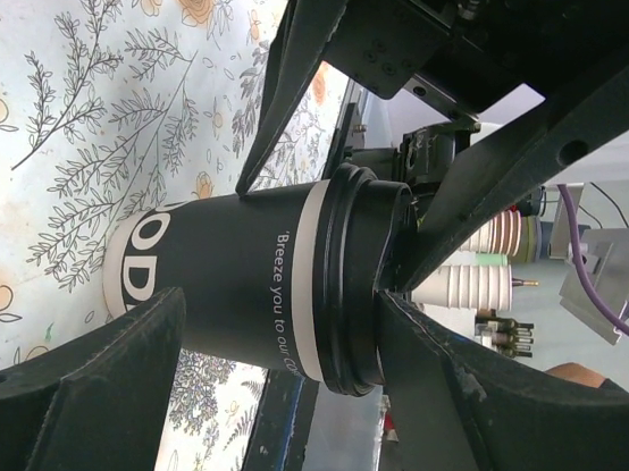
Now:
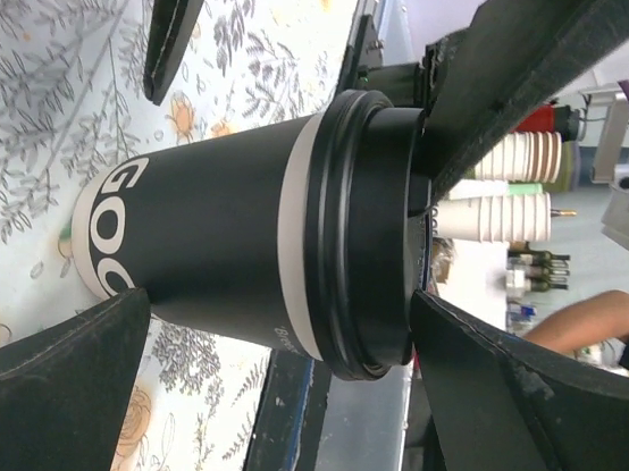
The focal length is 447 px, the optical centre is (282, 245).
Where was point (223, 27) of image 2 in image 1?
[239, 119]
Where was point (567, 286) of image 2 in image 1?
[531, 354]
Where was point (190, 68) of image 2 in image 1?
[212, 152]
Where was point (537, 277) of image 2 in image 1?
[503, 344]
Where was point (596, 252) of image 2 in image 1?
[558, 322]
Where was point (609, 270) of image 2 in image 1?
[570, 340]
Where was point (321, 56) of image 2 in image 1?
[314, 138]
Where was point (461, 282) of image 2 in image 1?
hidden
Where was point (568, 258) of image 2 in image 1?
[532, 326]
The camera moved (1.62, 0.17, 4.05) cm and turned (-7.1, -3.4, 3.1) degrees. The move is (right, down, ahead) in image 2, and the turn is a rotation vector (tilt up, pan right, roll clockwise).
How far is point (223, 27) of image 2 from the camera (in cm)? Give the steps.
In image 1: (239, 119)
Lens distortion: small
Corrected for the turn = (239, 119) rotated by (7.1, 3.4, -3.1) degrees = (256, 59)
Shift in x = 256 - 223 = 33 px
Pixels from centre = 256 - 282 = -26 px
Depth = (focal length * move right - pixels from centre * move ahead) / shift = (447 * 1.62 - (-26) * 4.05) / 33 = (724.14 - (-105.3)) / 33 = 829.44 / 33 = 25.1 cm
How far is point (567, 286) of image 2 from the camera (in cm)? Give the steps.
In image 1: (531, 354)
Lens distortion: small
Corrected for the turn = (531, 354) rotated by (7.1, 3.4, -3.1) degrees = (566, 285)
Shift in x = 566 - 567 = -1 px, too small to triangulate
Depth ~ 240.0 cm
